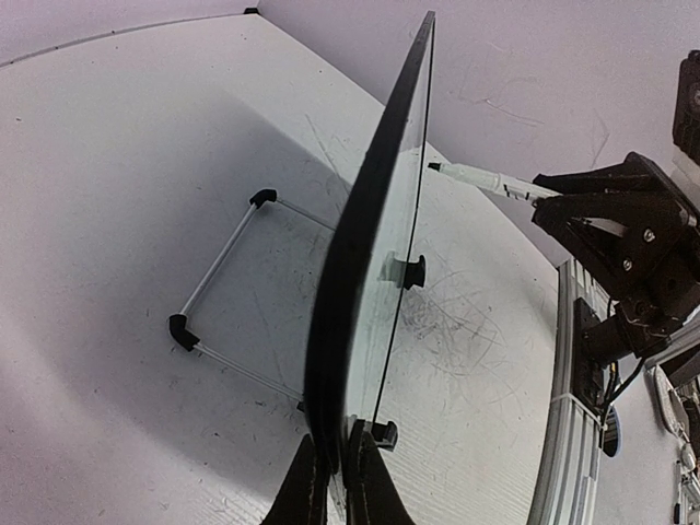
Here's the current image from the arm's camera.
**Question:** What's the z-distance of the spot at pixel (412, 373) from the camera? No need to be exact.
**Answer:** approx. 30 cm

**Question:** Between the spot at pixel (613, 267) and the spot at pixel (582, 388), which is at greater depth?
**Answer:** the spot at pixel (582, 388)

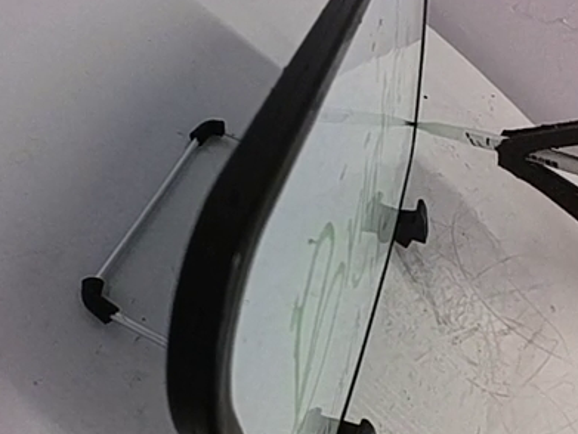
**Question:** What's the z-distance of the spot at pixel (127, 139) from the camera? No need to be exact.
**Answer:** approx. 31 cm

**Question:** Between the spot at pixel (547, 120) and the spot at pixel (19, 143), which is at greater depth?
**Answer:** the spot at pixel (547, 120)

